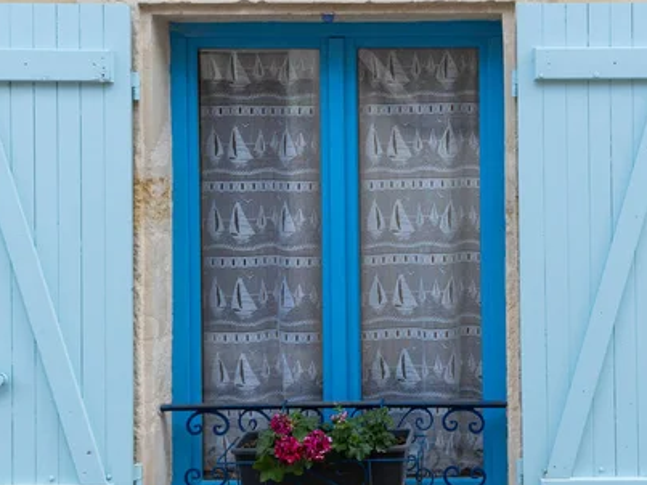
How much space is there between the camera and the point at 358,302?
3549 mm

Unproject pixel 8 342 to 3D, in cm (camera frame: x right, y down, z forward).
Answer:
(-94, 30, 319)

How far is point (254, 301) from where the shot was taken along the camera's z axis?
141 inches

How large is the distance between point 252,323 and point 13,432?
0.85 metres

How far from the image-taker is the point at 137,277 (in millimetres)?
3305

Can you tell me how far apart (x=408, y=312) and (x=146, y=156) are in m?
1.01

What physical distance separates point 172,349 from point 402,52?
1265 millimetres

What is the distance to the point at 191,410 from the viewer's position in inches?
134

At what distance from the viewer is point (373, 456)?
10.3 ft

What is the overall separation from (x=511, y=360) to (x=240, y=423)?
0.90 meters

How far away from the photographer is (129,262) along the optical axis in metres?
3.22

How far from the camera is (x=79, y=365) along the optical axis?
320 cm

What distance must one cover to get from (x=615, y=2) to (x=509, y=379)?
48.0 inches

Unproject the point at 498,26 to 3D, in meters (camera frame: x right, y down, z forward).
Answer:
(0.58, -0.72, 3.52)

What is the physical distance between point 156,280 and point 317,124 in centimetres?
76

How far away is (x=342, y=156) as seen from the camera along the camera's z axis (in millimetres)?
3540

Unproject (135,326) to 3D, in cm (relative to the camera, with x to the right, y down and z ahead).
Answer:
(-58, 26, 329)

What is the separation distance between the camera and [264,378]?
3.57m
